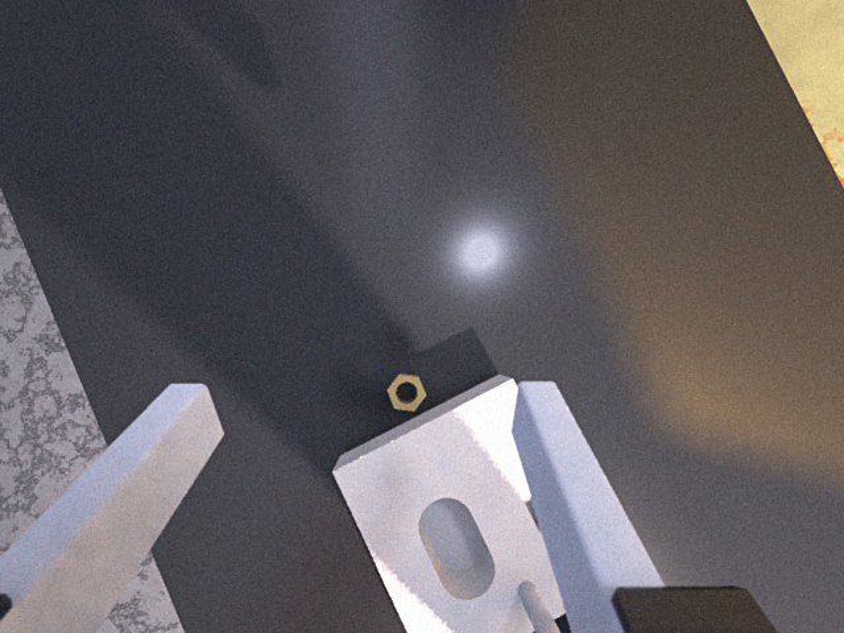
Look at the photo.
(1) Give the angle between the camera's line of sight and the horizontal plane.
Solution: 84 deg
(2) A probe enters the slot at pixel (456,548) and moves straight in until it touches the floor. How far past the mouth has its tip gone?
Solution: 3.1 cm
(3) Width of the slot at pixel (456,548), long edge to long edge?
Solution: 3.8 cm
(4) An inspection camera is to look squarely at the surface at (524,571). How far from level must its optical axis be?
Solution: 90 deg
